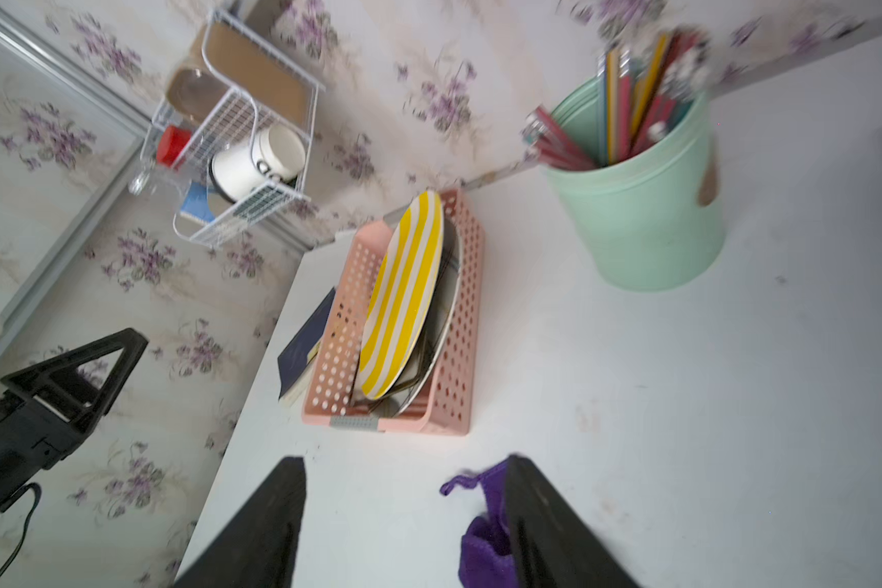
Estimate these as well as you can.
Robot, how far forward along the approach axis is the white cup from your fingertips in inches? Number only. 16.0
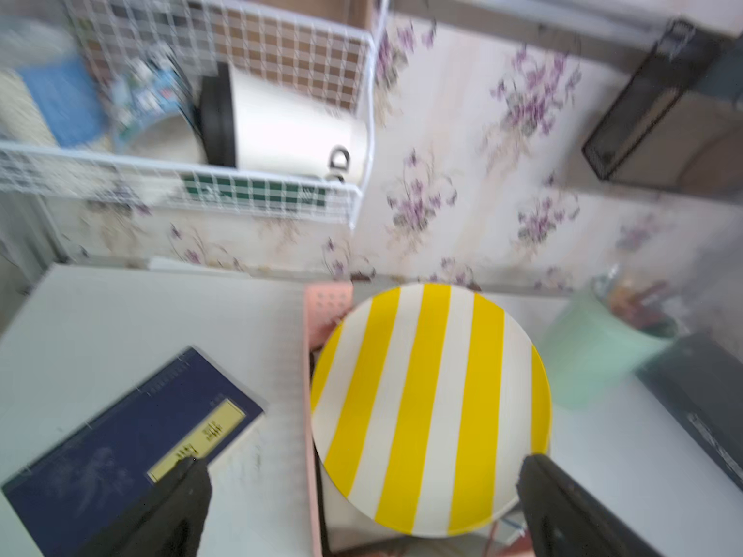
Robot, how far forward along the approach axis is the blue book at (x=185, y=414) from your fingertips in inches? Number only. 7.5
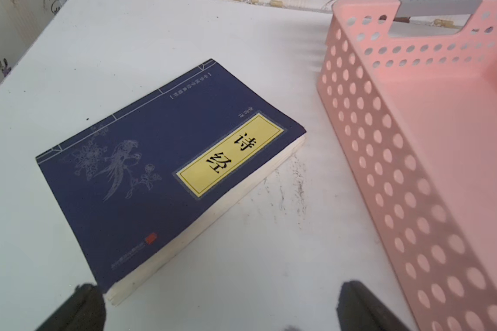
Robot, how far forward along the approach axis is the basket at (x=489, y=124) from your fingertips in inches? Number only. 7.4
